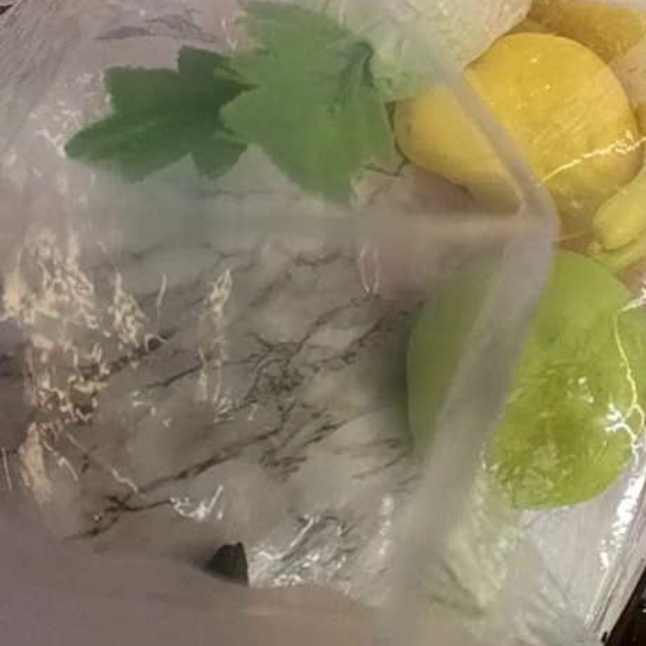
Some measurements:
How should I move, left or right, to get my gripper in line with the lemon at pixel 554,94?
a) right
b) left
a
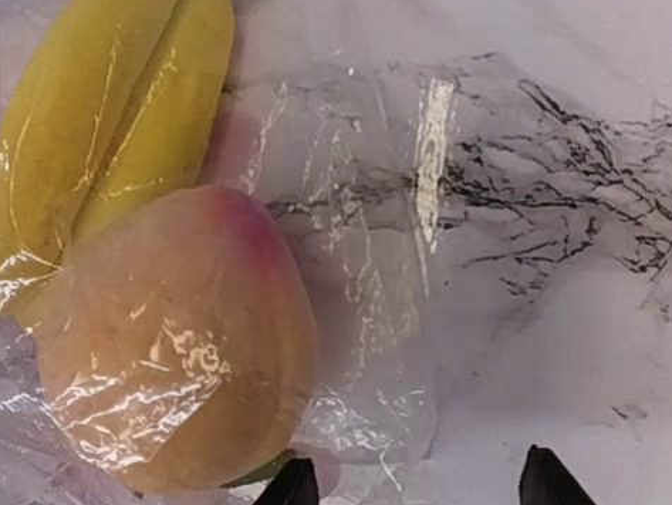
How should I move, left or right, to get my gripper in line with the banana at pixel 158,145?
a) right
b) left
b
